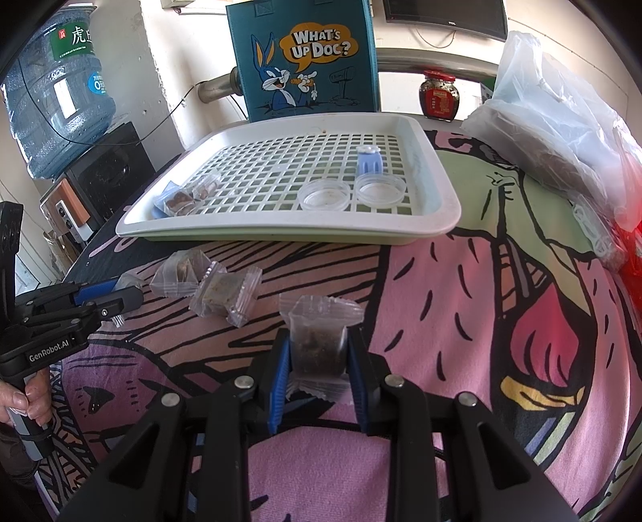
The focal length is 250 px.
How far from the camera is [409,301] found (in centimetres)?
13.8

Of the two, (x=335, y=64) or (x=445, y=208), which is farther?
(x=335, y=64)

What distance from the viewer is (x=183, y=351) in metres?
0.14

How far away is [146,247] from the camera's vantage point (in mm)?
218

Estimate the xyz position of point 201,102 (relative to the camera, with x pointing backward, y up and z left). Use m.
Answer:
(-0.467, 0.430, 0.296)

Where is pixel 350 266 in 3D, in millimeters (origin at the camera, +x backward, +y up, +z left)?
(-162, 3, -22)

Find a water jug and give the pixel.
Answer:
(57,100)

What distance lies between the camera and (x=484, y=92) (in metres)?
0.29

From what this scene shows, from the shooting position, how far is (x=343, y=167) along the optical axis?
233 mm

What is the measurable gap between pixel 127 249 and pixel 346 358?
0.27 m

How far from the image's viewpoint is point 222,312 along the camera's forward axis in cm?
14.0

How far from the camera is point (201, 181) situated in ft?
0.69

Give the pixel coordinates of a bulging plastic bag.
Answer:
[561, 120]

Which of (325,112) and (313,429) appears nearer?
(313,429)

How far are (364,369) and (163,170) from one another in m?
0.48

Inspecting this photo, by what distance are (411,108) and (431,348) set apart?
4.922 ft

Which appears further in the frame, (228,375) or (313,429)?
(228,375)

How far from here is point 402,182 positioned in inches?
7.43

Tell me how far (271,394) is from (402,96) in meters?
1.54
